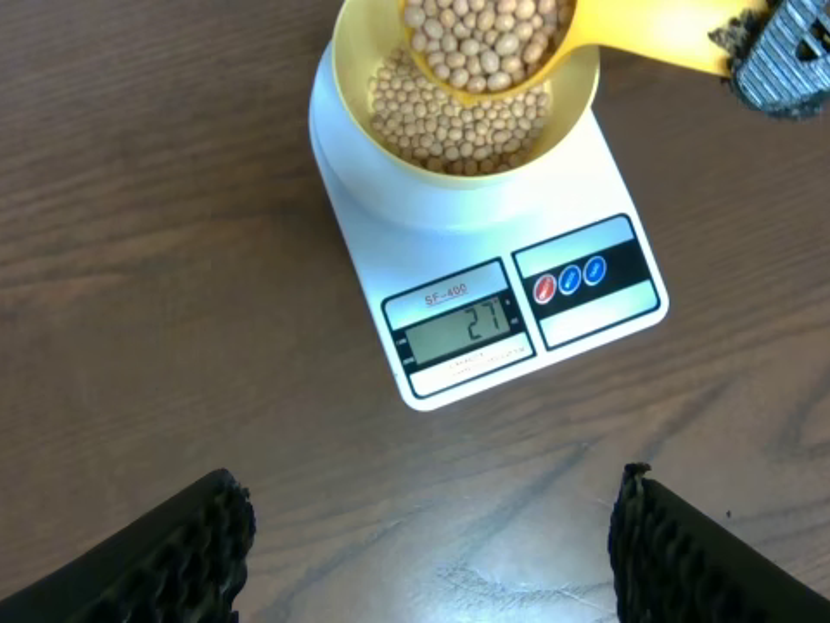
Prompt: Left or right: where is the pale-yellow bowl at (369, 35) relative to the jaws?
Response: Left.

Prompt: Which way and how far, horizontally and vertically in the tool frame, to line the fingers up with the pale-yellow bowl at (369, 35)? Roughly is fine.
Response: Left: 3 cm, up: 7 cm.

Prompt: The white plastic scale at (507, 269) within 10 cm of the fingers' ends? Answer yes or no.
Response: No.

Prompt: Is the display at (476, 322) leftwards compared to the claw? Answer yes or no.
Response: No.

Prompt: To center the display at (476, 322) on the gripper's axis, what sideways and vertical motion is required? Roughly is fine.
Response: Right: 2 cm, down: 6 cm.

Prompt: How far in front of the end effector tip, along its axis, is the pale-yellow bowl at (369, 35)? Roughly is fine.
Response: 22 cm.

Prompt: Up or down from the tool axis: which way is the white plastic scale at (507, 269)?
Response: Down.

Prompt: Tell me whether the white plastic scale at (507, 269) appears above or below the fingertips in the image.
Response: Above.

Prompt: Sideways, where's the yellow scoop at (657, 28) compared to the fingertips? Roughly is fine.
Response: Right: 7 cm.

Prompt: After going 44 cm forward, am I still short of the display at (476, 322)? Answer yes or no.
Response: No.

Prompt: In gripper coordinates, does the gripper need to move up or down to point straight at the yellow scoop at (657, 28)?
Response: Up.

